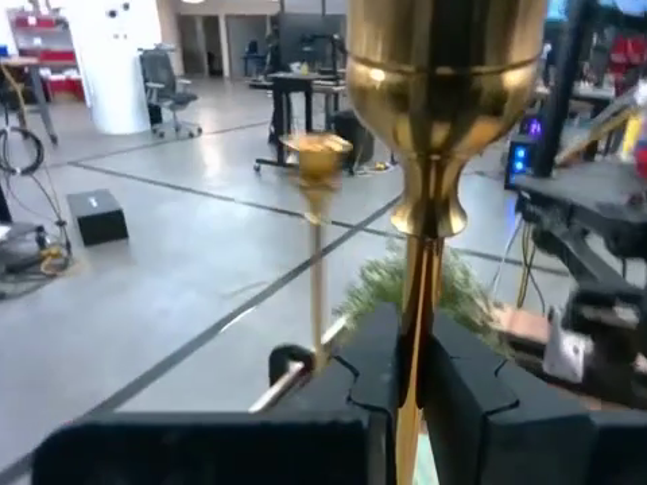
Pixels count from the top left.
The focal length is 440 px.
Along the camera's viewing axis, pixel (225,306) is 2.32 meters out.
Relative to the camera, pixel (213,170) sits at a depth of 4.37 meters.
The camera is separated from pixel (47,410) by 1.72 meters.
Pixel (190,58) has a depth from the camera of 6.26 meters.
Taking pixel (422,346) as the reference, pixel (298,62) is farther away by 4.25 meters.
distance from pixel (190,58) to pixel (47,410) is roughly 5.60 meters
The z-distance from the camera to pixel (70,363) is 1.95 meters.
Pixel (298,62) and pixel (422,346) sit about 4.61 meters from each other.
